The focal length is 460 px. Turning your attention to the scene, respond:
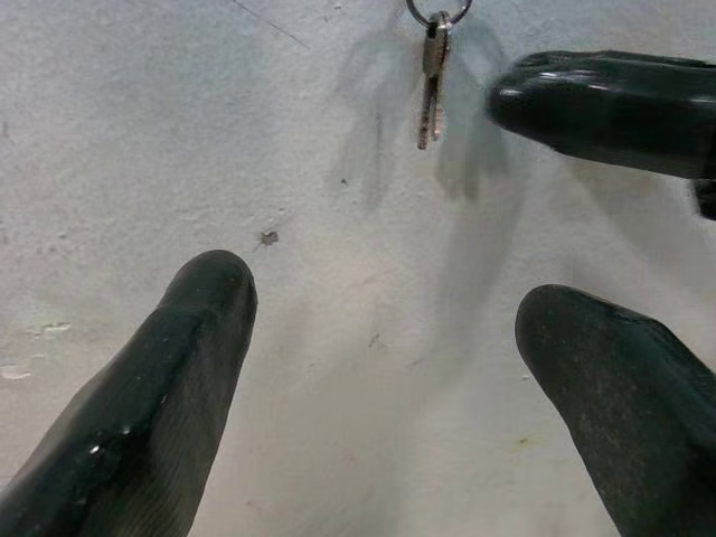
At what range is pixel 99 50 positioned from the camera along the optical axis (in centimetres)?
15.2

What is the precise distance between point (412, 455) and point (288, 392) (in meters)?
0.097

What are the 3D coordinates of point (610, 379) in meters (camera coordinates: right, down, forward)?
(0.041, 0.019, 0.074)

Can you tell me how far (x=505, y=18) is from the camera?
16.4 centimetres

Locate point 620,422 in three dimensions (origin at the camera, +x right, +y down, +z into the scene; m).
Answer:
(0.041, 0.025, 0.071)

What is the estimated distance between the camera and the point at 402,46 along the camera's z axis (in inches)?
6.48

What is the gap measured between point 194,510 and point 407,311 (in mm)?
165

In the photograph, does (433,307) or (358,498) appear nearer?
(433,307)

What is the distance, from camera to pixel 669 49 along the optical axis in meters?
0.180

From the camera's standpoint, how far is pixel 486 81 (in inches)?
6.86

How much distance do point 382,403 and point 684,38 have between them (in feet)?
0.710

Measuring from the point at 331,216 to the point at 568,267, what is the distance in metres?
0.123

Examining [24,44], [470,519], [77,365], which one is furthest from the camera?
[470,519]

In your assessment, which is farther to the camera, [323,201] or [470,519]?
[470,519]

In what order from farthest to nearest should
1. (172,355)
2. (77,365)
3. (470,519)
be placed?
(470,519)
(77,365)
(172,355)

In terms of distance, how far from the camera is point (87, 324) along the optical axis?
0.201m

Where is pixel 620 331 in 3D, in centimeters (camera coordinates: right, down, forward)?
(4.2, 1.1, 7.4)

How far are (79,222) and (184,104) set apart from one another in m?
0.064

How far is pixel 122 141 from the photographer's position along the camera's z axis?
0.166 meters

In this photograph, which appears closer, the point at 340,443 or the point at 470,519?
the point at 340,443

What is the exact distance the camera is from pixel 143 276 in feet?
0.636

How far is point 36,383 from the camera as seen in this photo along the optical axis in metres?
0.211

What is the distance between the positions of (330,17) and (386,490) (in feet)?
0.886
